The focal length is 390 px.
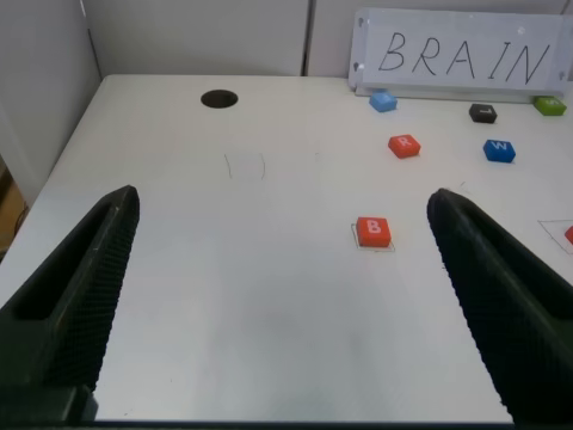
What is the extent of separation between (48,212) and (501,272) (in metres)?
0.443

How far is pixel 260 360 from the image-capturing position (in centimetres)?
31.3

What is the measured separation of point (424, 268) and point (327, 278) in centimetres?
10.1

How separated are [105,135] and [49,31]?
14.2 cm

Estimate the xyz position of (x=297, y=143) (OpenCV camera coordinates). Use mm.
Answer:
(14, -97, 531)

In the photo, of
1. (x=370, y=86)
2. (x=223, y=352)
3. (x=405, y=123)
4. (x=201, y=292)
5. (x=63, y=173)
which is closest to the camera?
(x=223, y=352)

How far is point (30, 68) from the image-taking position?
1.350ft

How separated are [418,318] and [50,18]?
1.800 feet

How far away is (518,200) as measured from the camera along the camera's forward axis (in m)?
0.486

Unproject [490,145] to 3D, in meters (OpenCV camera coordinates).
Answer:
(0.271, -0.093, 0.539)

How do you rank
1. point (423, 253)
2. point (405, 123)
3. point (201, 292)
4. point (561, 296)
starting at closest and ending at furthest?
point (561, 296)
point (201, 292)
point (423, 253)
point (405, 123)

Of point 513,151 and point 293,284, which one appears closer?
point 293,284

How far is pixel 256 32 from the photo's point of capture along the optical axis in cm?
61.7

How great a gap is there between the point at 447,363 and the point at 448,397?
0.091 ft

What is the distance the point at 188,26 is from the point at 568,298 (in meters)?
0.645

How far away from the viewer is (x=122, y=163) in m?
0.474

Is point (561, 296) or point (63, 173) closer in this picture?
point (561, 296)

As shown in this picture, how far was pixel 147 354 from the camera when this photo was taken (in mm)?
305

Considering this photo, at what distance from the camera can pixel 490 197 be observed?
0.485 metres

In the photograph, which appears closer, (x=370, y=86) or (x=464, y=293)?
(x=464, y=293)

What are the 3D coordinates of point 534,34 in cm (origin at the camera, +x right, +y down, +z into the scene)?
(38.4, -28.2, 63.3)

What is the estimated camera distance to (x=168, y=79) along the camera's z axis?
2.096 feet

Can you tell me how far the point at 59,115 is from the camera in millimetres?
483
